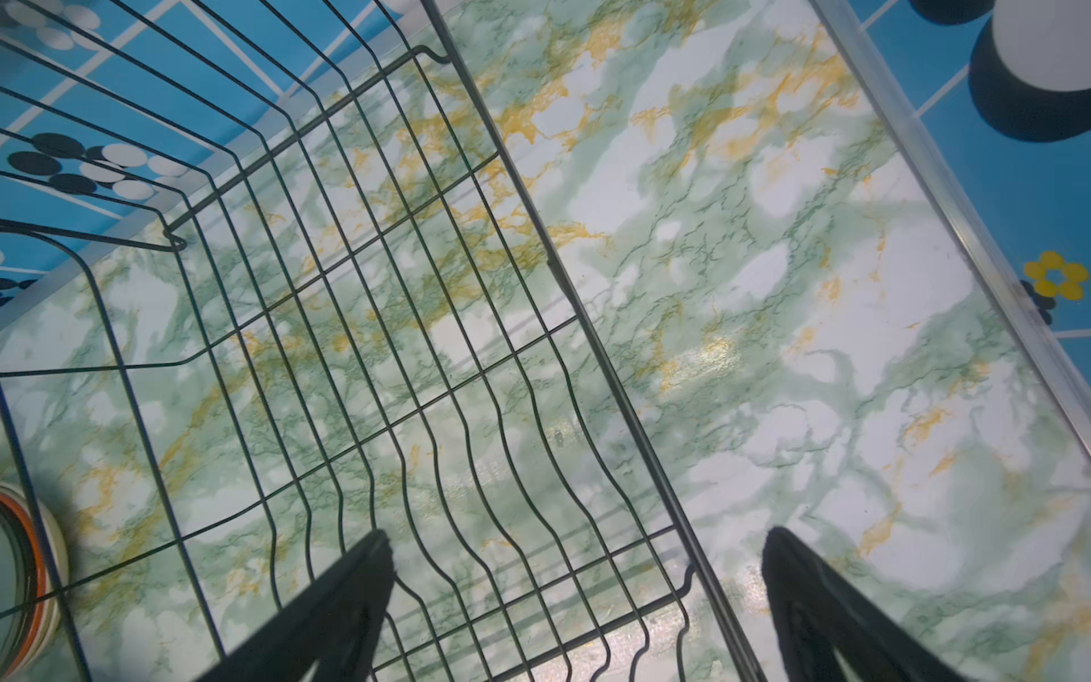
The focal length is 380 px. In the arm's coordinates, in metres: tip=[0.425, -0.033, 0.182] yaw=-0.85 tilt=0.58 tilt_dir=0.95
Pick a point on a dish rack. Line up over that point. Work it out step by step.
Dish rack: pixel (380, 328)
Where the gripper would land: (603, 440)
Offset right in the image ≈ -0.168 m
Offset up in the image ≈ 0.073 m
Image right, in the arm's axes = (cos(yaw), sin(yaw)) = (cos(-0.85), sin(-0.85)) = (0.660, -0.751)
Image up, in the arm's axes = (-sin(yaw), cos(yaw)) = (0.751, 0.660)
Move = offset right · image right + offset up · image up = -0.168 · (0.660, -0.751) + 0.073 · (0.751, 0.660) = (-0.056, 0.174) m
New position = tip + move = (0.425, -0.033) + (-0.056, 0.174) = (0.369, 0.141) m
Length of the move = √((-0.056)² + 0.174²) = 0.183 m
Lined up before moving (within 0.02 m)? 0.183 ≥ 0.02, so no
